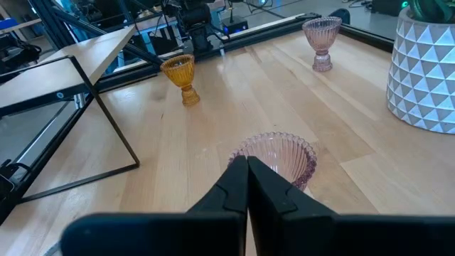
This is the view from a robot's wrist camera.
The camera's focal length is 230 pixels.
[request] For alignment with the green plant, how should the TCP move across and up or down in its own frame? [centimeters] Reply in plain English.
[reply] Correction is 19.7 cm right and 8.4 cm up.
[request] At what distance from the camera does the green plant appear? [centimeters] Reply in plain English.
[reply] The camera is 23.2 cm from the green plant.
